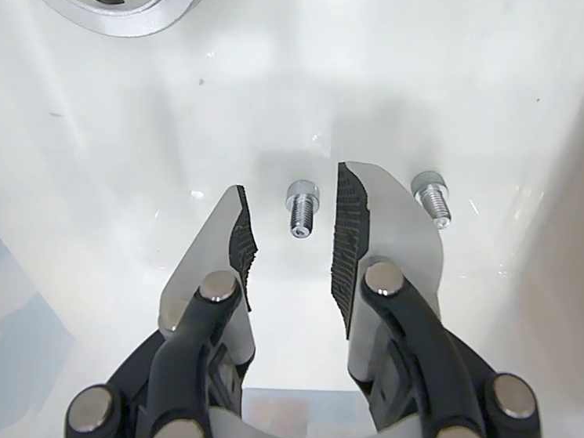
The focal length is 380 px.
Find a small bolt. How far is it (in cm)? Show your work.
Location: (299, 208)
Opposite edges: (302, 179), (302, 238)
Size in pixels = 238 - 179 = 59 px
Real size: about 2.3 cm
Depth = focal length * real size / size in pixels = 380 * 2.3 / 59 = 14.8 cm
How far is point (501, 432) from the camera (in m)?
0.064
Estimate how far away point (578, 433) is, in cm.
12.0
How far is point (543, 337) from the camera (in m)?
0.147
